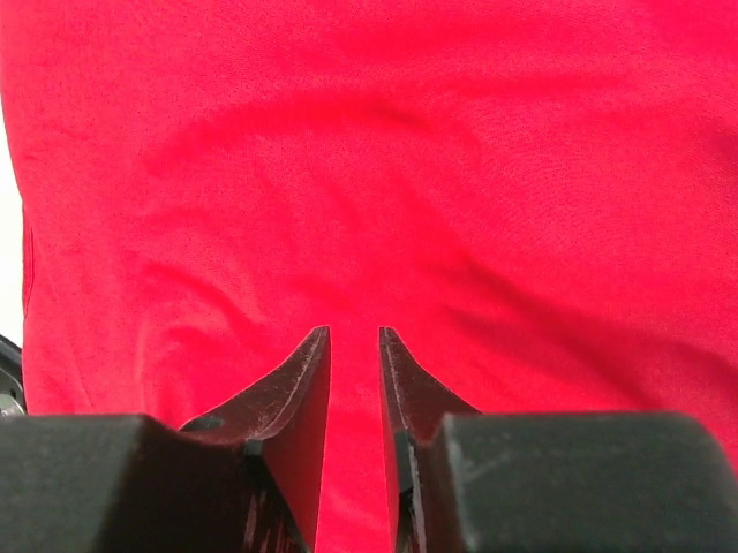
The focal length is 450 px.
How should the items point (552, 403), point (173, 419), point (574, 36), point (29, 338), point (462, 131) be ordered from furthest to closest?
1. point (29, 338)
2. point (173, 419)
3. point (552, 403)
4. point (462, 131)
5. point (574, 36)

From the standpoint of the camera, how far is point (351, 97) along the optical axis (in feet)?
0.535

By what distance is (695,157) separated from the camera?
129mm

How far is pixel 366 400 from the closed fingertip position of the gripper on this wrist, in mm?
72

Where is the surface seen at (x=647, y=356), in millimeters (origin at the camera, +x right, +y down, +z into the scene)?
(95, 27, 154)

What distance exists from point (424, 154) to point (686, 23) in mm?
81

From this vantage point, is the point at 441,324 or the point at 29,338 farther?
the point at 29,338

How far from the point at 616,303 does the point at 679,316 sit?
0.062 feet

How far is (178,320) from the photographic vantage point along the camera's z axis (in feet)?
0.788

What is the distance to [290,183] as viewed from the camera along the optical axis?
185mm

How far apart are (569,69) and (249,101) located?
0.118 m

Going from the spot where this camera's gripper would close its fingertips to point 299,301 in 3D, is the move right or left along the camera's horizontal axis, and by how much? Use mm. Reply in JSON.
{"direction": "left", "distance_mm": 27}

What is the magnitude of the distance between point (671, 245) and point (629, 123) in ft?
0.132

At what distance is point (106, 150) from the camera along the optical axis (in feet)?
0.718

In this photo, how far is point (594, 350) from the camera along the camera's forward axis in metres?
0.161

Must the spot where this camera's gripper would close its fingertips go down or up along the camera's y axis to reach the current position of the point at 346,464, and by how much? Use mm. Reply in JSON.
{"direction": "down", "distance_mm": 75}

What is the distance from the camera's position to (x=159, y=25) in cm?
18.5

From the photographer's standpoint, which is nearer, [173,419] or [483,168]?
[483,168]

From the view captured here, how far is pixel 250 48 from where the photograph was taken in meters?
0.172

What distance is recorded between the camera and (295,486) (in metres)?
0.090

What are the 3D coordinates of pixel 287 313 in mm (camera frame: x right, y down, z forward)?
(-39, 16, 210)

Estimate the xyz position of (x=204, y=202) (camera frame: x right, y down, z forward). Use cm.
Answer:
(-7.7, -3.5, 20.6)

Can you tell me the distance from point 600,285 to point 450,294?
5.2cm

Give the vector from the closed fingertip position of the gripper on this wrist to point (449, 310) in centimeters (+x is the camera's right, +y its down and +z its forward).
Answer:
(3.6, -0.7, 2.9)

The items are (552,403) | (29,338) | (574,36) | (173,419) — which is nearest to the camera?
(574,36)

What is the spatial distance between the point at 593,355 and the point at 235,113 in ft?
0.548

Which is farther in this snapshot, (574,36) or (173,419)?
(173,419)
